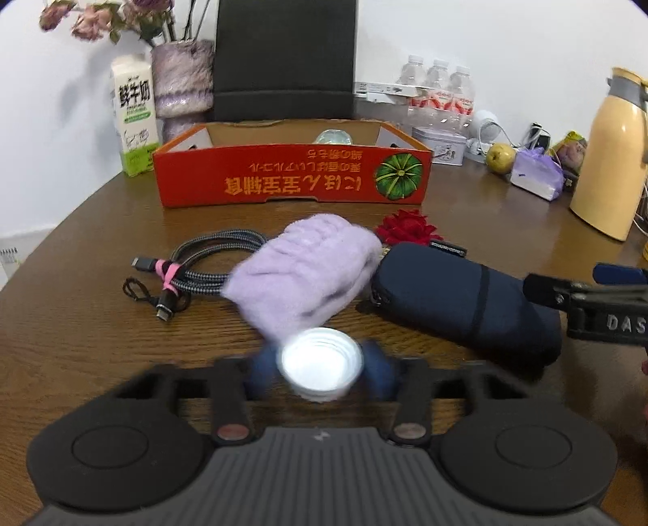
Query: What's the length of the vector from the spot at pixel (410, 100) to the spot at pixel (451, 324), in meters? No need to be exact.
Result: About 0.49 m.
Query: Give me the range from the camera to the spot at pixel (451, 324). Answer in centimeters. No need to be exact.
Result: About 17 cm.
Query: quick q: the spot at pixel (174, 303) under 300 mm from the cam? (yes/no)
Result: Yes.
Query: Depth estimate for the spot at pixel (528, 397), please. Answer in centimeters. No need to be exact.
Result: About 6 cm.
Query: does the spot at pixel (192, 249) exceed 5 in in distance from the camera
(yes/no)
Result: Yes.
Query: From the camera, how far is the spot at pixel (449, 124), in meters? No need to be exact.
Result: About 0.58 m.
